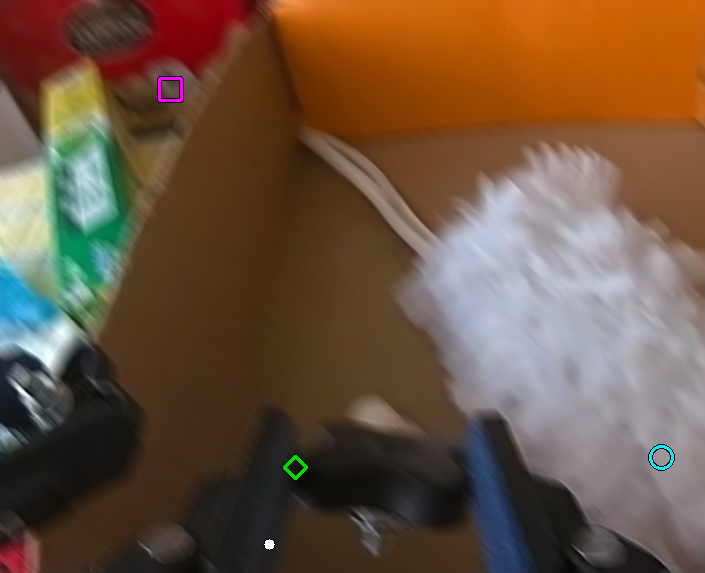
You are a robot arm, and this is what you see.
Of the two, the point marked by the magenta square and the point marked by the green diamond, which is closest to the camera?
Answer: point marked by the green diamond
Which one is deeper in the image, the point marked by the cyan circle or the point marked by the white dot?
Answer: point marked by the cyan circle
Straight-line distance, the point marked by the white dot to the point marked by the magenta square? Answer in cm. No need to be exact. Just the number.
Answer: 71
